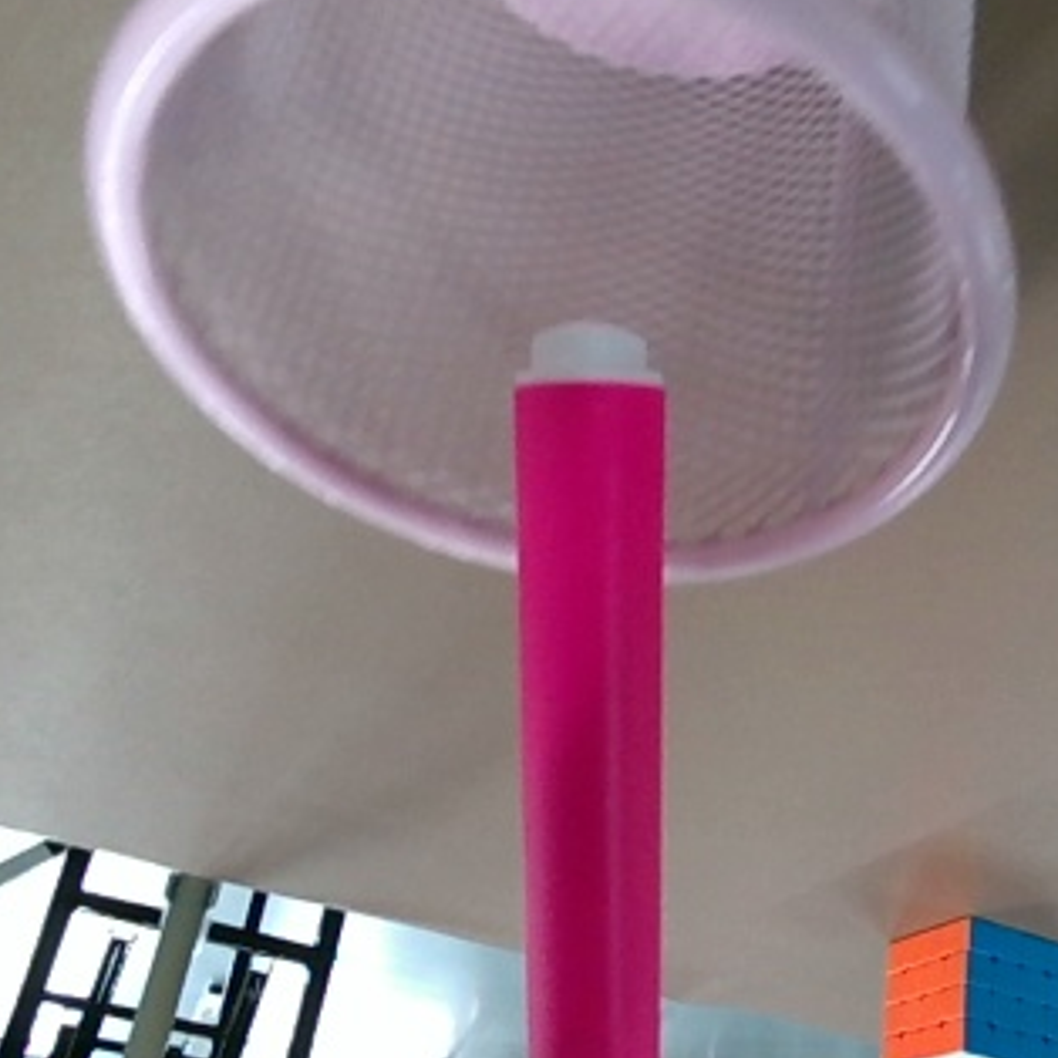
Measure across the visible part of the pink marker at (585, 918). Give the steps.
Physical size ≈ 1.4 cm
Endpoints: (527, 918), (658, 918)
Apparent size = 658 − 527 = 131 px
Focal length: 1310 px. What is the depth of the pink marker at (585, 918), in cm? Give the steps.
Depth = focal length × physical size / apparent size = 1310 × 1.4 / 131 = 14.0 cm
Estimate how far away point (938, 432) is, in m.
0.140
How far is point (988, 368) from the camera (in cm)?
13.2
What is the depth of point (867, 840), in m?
0.494
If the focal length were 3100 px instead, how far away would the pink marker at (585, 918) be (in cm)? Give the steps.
Depth = focal length × physical size / apparent size = 3100 × 1.4 / 131 = 33.1 cm
